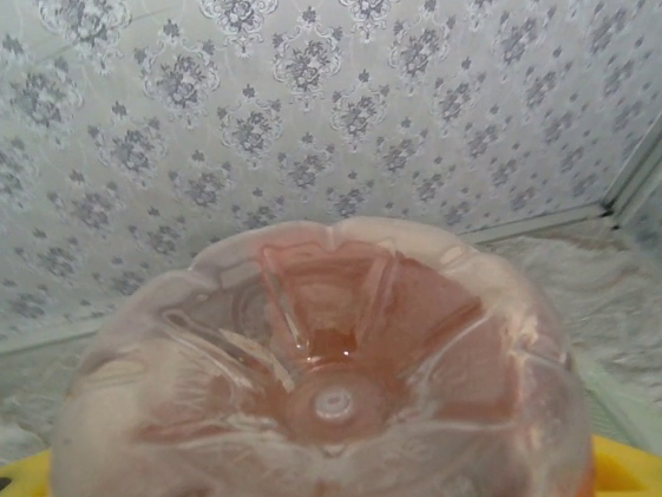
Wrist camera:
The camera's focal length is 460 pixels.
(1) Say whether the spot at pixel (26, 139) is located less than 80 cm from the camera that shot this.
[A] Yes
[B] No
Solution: A
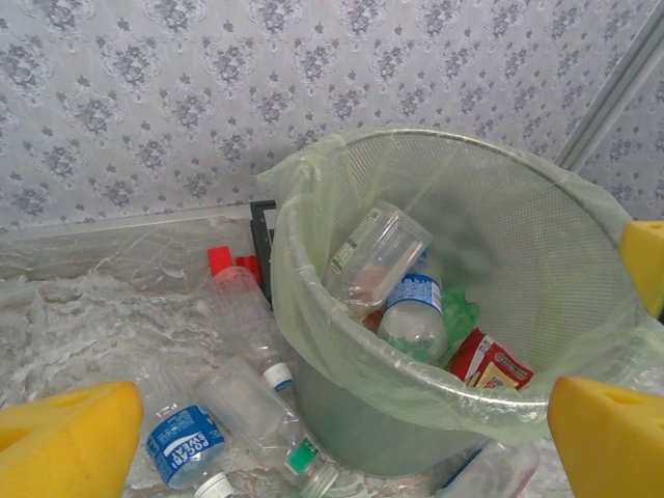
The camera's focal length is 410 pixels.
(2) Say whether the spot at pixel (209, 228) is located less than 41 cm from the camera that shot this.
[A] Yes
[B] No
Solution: B
